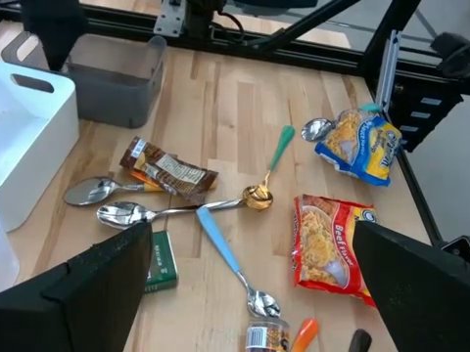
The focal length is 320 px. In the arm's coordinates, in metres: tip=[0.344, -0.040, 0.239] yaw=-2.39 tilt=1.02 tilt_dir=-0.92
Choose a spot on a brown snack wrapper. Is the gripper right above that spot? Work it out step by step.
Brown snack wrapper: at (166, 171)
Spot straight below the gripper: below the picture
Error right in the picture: about -0.051 m
Error up in the picture: about 0.213 m
Picture right, in the arm's axes = (cos(yaw), sin(yaw)) = (cos(-2.39), sin(-2.39)) = (-0.731, -0.683)
Picture up, in the arm's axes = (-sin(yaw), cos(yaw)) = (0.683, -0.731)
Move = error right * picture right + error up * picture up = -0.051 * (-0.731, -0.683) + 0.213 * (0.683, -0.731) = (0.183, -0.121) m
Goal = tip + move = (0.344, -0.040) + (0.183, -0.121) = (0.527, -0.161) m
Length of the move = sqrt(0.183^2 + (-0.121)^2) = 0.219 m
Lined up (within 0.02 m)? 0.219 >= 0.02, so no
